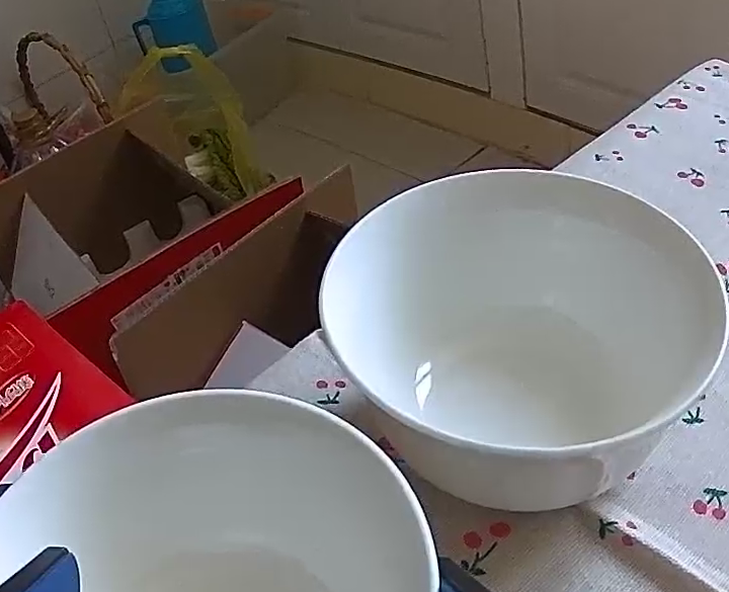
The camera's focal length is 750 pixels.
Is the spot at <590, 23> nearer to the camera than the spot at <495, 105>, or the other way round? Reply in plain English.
The spot at <590, 23> is nearer the lens.
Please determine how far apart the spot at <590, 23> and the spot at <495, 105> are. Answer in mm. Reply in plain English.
About 289 mm, straight-line.
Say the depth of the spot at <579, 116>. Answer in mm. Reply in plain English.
Looks like 1217 mm.
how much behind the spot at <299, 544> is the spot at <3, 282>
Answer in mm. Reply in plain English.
About 739 mm further away.
